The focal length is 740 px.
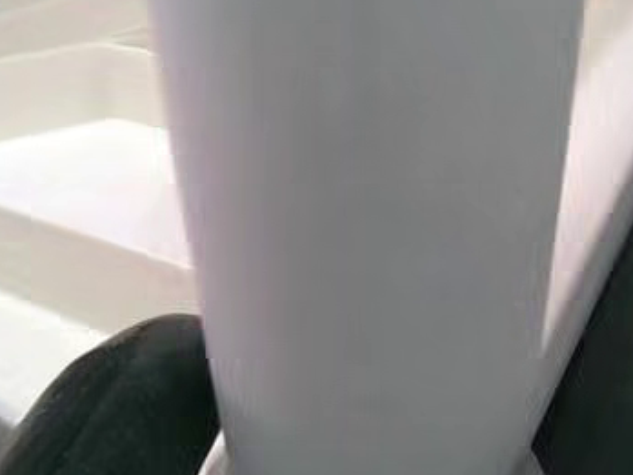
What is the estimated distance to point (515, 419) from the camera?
80mm

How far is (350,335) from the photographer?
67 millimetres

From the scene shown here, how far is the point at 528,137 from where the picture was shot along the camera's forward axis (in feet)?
0.212

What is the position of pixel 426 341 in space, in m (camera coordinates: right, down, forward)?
(0.010, 0.010, 0.068)

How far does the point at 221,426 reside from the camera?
0.282 feet

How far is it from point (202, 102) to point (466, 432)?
4.2 centimetres

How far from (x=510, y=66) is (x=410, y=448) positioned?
0.125 feet

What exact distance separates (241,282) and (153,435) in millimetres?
17

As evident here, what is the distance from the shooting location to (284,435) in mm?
75

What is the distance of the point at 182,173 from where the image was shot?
0.071 metres

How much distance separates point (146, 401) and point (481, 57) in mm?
45

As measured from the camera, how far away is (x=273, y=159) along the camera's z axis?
6.2 centimetres

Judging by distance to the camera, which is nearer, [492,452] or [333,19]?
[333,19]

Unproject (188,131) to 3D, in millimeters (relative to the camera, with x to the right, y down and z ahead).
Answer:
(-11, -9, 67)

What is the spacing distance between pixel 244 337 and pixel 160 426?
12 mm

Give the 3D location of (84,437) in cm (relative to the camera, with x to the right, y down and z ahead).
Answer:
(-2.0, 1.8, 6.6)

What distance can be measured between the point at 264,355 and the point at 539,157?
32 millimetres

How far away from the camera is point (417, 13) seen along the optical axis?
5.6 centimetres

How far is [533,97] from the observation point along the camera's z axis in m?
0.063
